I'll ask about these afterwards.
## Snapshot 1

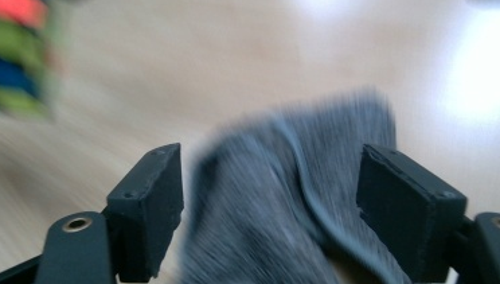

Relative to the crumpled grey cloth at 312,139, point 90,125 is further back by five centimetres.
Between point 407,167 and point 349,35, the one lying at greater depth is point 349,35.
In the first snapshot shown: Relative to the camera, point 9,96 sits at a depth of seventeen centimetres.
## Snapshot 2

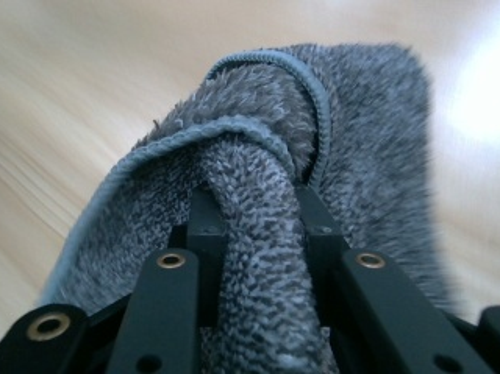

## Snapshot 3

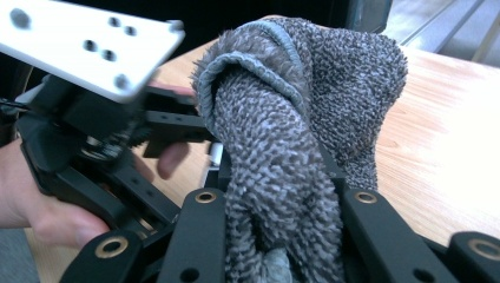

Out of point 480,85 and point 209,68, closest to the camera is point 209,68.
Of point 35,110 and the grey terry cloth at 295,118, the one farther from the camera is point 35,110.
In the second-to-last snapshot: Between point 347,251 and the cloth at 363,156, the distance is eight centimetres.
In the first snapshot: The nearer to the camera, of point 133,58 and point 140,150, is point 140,150.
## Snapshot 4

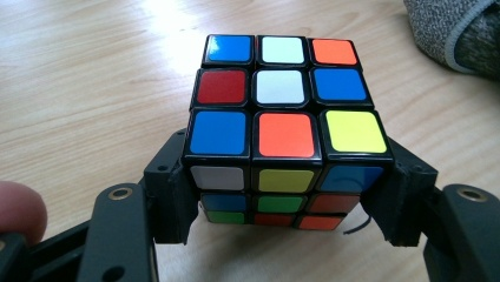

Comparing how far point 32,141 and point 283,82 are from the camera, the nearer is point 283,82.
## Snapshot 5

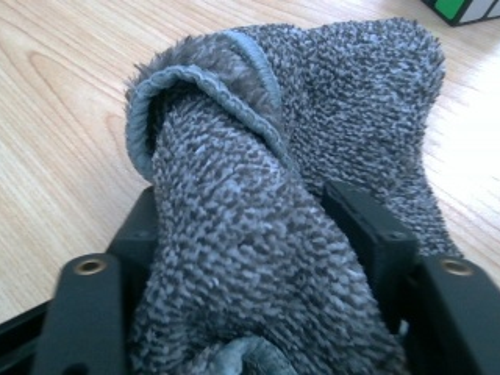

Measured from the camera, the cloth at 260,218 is six centimetres away.
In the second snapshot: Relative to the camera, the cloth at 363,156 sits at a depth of fourteen centimetres.
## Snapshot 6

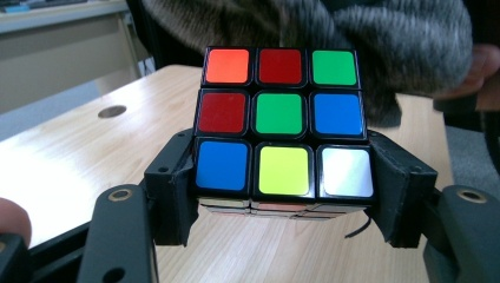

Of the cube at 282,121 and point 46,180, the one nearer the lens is the cube at 282,121.
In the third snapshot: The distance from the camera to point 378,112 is ten centimetres.
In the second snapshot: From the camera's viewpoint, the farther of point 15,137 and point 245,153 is point 15,137.
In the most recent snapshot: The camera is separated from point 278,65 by nine centimetres.
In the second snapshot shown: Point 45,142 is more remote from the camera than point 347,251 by eight centimetres.
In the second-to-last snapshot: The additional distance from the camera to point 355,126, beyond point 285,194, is three centimetres.
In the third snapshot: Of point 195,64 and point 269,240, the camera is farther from point 195,64.
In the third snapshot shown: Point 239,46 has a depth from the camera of eight centimetres.
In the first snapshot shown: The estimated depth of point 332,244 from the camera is sixteen centimetres.
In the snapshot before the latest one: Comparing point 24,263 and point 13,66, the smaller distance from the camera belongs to point 24,263.
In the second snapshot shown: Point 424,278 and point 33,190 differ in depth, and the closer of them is point 424,278.
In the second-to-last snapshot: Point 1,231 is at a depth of eleven centimetres.
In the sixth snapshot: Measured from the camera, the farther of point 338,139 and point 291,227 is point 291,227.
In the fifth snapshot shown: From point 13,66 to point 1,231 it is nine centimetres.
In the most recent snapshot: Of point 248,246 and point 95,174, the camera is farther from point 95,174.
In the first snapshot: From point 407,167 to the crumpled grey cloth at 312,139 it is twelve centimetres.
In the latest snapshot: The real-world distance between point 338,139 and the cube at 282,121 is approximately two centimetres.
